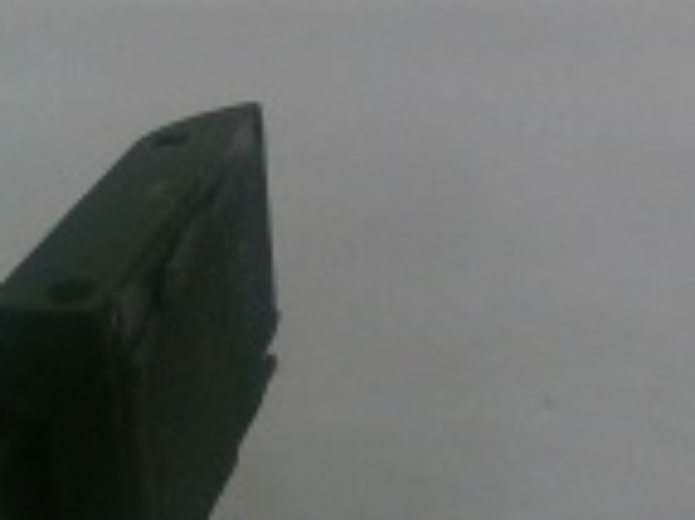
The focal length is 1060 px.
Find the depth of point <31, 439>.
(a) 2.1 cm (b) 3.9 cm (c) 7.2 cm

(c)

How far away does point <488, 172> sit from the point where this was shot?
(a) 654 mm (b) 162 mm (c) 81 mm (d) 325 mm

(b)

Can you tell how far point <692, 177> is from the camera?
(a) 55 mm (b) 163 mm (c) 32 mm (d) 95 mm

(b)

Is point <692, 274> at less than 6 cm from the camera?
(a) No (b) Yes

(a)

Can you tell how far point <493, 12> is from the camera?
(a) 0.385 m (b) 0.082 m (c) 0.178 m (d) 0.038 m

(c)

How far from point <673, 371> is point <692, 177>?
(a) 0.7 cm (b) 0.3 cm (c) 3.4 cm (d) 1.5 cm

(c)

